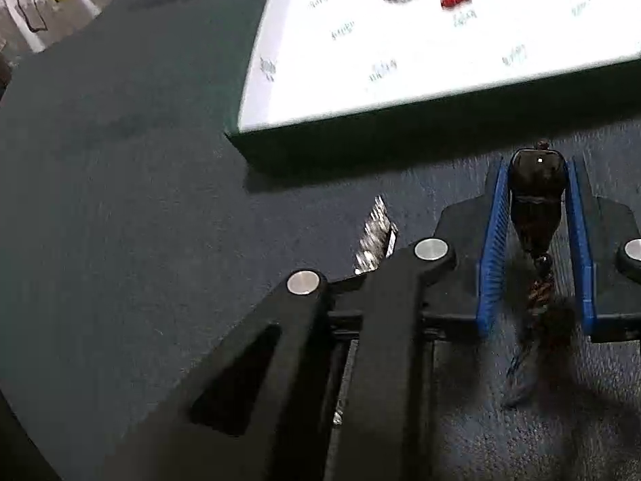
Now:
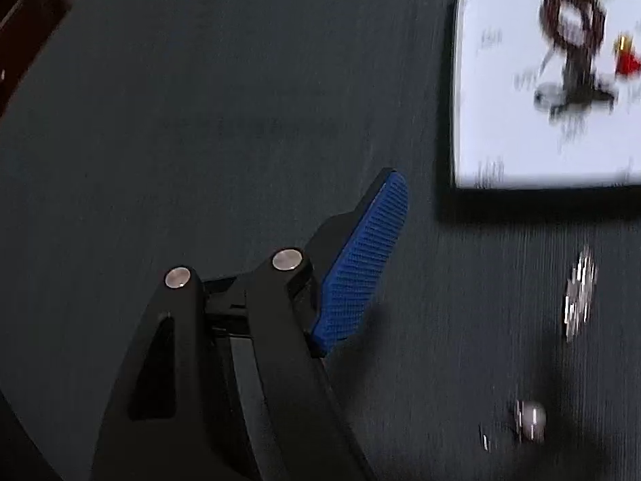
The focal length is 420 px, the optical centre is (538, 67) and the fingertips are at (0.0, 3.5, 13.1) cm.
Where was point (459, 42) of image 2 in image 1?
[275, 11]
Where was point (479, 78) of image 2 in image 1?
[297, 40]
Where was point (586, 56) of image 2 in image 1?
out of view
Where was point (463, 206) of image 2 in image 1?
[269, 166]
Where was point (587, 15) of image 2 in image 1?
out of view
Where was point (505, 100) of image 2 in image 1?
[320, 53]
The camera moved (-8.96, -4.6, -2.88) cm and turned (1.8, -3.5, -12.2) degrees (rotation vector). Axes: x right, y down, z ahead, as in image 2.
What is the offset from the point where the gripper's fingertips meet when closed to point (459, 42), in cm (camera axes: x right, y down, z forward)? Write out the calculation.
In image 1: (275, 11)
Lens distortion: too large to triangulate
Depth by eye ≈ 27.4 cm
Right of the camera = (x − centre x) × depth / focal length = (459 − 538) × 27.4 / 420 = -5.2 cm
Down from the camera = (y − centre y) × depth / focal length = (42 − 67) × 27.4 / 420 = -1.6 cm
From the fingertips = (right, down, depth) − fingertips = (-5.2, -1.6, 27.4) − (0.0, 3.5, 13.1) = (-5.2, -5.1, 14.3) cm
Between the fingers? no
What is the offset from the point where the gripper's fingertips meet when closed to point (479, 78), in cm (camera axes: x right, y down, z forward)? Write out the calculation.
In image 1: (297, 40)
Lens distortion: too large to triangulate
Depth by eye ≈ 26.7 cm
Right of the camera = (x − centre x) × depth / focal length = (479 − 538) × 26.7 / 420 = -3.8 cm
Down from the camera = (y − centre y) × depth / focal length = (78 − 67) × 26.7 / 420 = 0.7 cm
From the fingertips = (right, down, depth) − fingertips = (-3.8, 0.7, 26.7) − (0.0, 3.5, 13.1) = (-3.8, -2.8, 13.6) cm
Between the fingers? no
